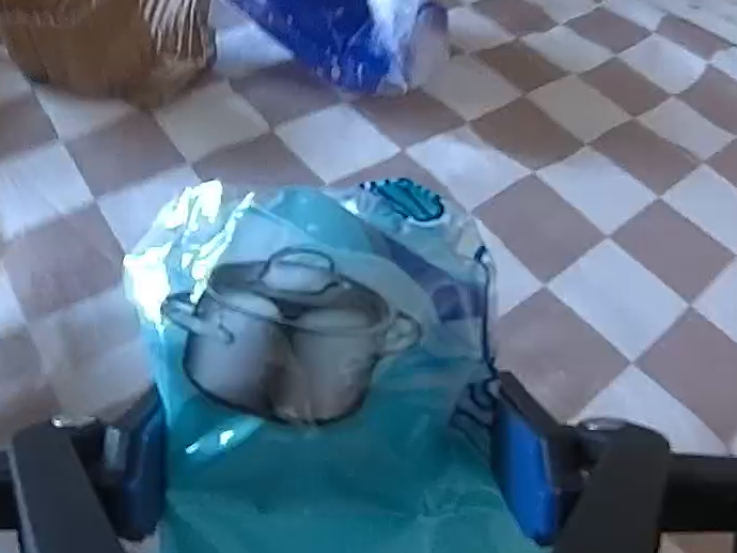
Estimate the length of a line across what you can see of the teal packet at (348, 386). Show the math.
Actual size: about 5.1 cm
Endpoints: (165, 409), (493, 369)
Size in pixels = sqrt((493 - 165)^2 + (409 - 369)^2) = 330 px
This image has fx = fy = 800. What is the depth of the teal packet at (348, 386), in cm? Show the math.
Depth = focal length * actual size / size in pixels = 800 * 5.1 / 330 = 12.4 cm
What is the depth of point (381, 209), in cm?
12.9
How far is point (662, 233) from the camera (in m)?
0.28
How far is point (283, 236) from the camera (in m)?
0.12
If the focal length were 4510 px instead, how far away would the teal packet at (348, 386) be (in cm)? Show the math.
Depth = focal length * actual size / size in pixels = 4510 * 5.1 / 330 = 69.7 cm
